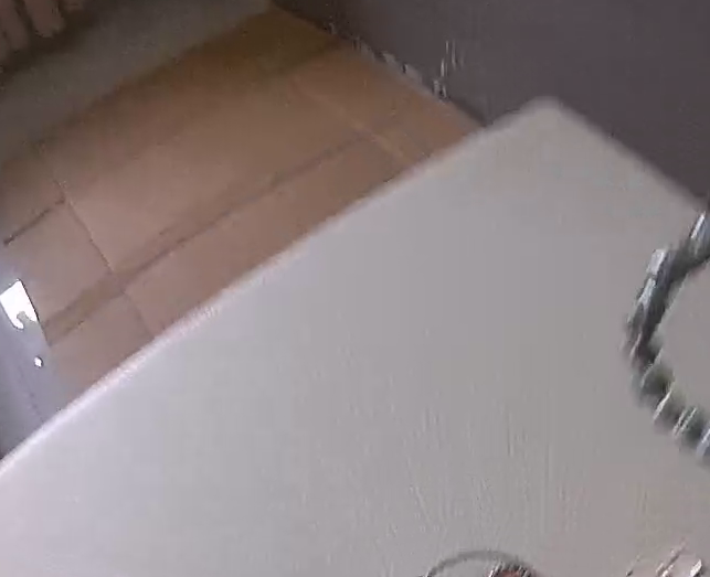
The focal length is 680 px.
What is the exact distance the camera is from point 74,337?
87.9 centimetres

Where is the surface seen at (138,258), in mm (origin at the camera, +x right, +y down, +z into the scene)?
(-308, -55, 946)

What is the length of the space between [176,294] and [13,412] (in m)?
0.27

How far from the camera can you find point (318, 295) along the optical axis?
28.1 centimetres

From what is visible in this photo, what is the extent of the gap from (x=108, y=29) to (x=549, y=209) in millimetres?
1435

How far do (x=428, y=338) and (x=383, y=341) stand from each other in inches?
0.69

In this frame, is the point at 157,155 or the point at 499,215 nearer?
the point at 499,215

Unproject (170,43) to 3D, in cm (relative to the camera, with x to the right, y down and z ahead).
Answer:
(-38.3, -52.8, 132.5)

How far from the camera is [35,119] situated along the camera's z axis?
4.095 ft

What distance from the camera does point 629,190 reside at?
29.6 centimetres

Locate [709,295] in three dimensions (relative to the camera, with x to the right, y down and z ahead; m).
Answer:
(0.145, -0.004, 0.256)

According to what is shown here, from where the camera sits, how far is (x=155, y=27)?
138.8 centimetres

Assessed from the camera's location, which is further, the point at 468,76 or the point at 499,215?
the point at 468,76

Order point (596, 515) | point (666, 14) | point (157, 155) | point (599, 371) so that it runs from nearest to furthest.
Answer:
point (596, 515) < point (599, 371) < point (666, 14) < point (157, 155)

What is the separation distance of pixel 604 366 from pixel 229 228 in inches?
30.11

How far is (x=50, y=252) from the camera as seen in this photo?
0.99 meters

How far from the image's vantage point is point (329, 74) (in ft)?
3.78

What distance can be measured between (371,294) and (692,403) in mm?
133

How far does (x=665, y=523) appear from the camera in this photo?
20.3 cm

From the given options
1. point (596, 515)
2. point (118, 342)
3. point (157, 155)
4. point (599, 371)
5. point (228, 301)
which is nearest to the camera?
point (596, 515)

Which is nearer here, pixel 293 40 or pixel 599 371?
pixel 599 371

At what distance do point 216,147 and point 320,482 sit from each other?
0.92m

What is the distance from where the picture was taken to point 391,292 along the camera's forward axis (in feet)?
0.91
